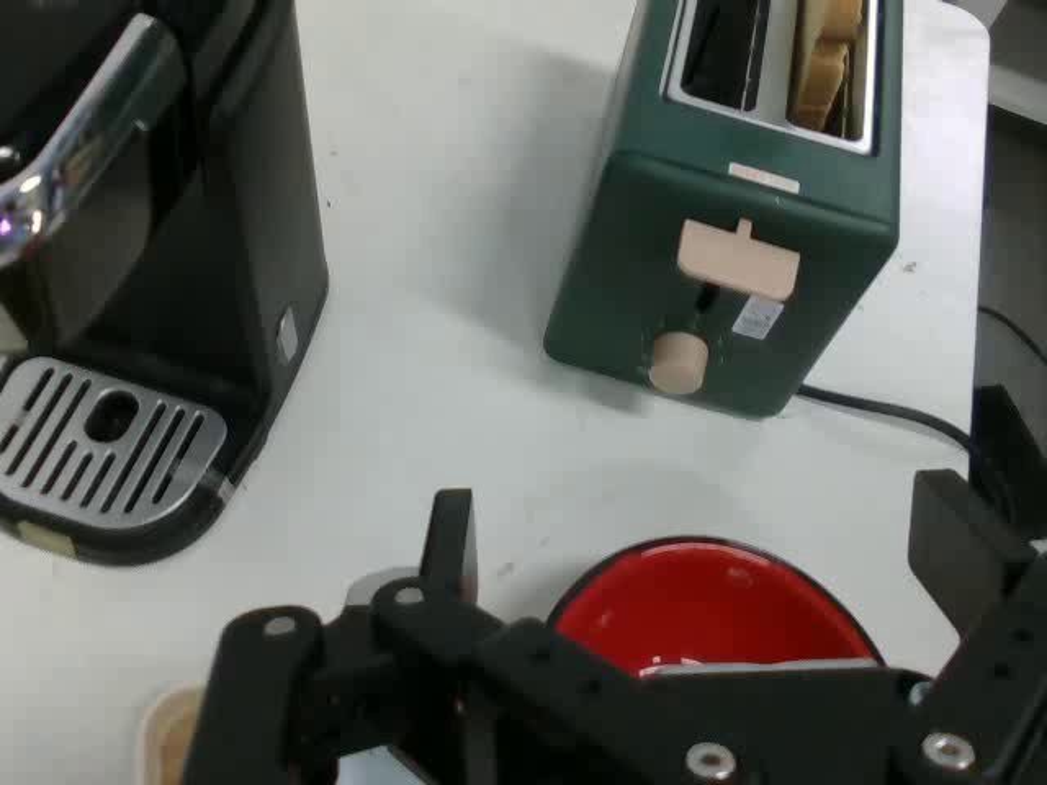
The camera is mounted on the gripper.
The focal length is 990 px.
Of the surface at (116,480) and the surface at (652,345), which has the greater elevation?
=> It's the surface at (652,345).
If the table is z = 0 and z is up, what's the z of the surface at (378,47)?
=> It's 0.0 cm up.
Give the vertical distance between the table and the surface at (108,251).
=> It's 19.7 cm up.
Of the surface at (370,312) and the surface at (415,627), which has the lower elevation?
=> It's the surface at (370,312).
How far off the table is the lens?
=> The camera is at 44.1 cm.
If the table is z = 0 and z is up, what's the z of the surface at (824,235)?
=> Its height is 15.0 cm.
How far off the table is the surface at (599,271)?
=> It's 8.8 cm up.
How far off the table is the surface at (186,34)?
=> Its height is 22.1 cm.
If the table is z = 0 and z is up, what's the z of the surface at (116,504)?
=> It's 1.8 cm up.
